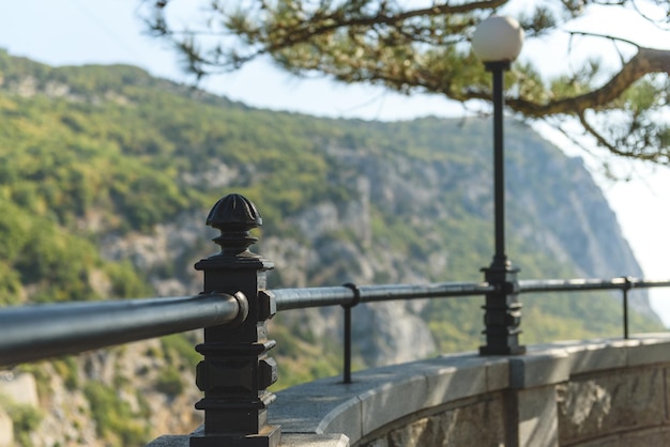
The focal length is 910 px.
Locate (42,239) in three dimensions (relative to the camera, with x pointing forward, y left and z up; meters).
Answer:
(72.69, 23.41, -1.24)

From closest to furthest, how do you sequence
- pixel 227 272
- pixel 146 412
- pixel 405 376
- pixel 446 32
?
pixel 227 272 < pixel 405 376 < pixel 446 32 < pixel 146 412

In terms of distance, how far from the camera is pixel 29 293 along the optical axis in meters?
69.9

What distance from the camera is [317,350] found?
76.2 m

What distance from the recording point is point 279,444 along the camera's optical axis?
7.55 ft

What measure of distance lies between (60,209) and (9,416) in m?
28.1

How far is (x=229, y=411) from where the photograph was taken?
6.87 feet

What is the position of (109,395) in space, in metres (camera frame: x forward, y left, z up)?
(62.97, 15.61, -11.90)

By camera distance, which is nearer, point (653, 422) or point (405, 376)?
point (405, 376)

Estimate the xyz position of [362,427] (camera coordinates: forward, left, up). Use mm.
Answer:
(3105, -93, -697)

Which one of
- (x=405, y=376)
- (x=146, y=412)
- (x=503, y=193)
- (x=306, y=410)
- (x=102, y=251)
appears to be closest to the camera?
(x=306, y=410)

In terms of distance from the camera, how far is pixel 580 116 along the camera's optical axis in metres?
7.54

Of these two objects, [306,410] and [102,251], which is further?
[102,251]

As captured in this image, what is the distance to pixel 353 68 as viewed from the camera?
8820mm

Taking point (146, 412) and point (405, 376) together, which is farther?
point (146, 412)

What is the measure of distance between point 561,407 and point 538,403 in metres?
0.37

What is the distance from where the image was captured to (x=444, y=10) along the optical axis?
674 centimetres

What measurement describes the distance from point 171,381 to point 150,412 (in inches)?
112

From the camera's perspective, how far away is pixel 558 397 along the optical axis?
16.3 feet

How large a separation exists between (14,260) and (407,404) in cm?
7266

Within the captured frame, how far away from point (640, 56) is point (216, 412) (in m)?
3.65

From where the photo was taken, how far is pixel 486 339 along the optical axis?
511 centimetres

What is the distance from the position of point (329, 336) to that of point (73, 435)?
26282mm
